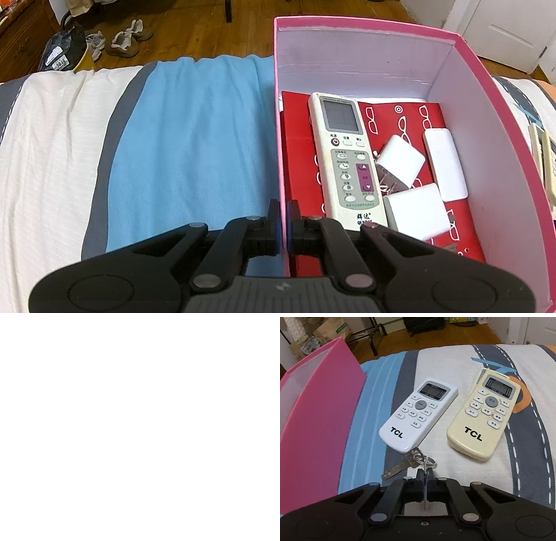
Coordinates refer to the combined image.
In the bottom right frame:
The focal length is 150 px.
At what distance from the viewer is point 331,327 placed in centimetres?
104.3

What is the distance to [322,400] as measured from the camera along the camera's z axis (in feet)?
0.58

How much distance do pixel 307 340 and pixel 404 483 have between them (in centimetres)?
174.5

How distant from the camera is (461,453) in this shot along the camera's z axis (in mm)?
181

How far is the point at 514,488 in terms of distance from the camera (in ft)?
0.46

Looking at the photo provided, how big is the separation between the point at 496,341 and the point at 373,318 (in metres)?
1.17

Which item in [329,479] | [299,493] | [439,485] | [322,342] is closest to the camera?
[439,485]

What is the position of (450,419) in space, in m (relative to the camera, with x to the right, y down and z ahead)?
(0.044, -0.013, 0.207)

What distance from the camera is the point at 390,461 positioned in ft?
0.66

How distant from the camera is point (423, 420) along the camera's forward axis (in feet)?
0.66

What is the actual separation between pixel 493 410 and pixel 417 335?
142.7 cm

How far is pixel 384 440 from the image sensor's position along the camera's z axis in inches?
8.04

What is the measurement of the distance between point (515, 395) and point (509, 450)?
0.238ft

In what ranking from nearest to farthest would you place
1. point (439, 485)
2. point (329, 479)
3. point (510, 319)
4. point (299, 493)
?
point (439, 485)
point (299, 493)
point (329, 479)
point (510, 319)

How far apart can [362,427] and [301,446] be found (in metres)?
0.11

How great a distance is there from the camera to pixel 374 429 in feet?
0.76

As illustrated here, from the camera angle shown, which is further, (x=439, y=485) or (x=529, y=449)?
(x=529, y=449)

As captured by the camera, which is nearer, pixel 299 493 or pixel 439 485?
pixel 439 485

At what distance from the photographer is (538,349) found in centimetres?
25.6

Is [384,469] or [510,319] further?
[510,319]

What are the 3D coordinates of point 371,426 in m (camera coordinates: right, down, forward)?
(-0.073, -0.005, 0.236)

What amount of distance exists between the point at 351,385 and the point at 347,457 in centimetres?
12.3

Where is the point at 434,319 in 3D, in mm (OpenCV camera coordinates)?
(143, -1016, 1170)
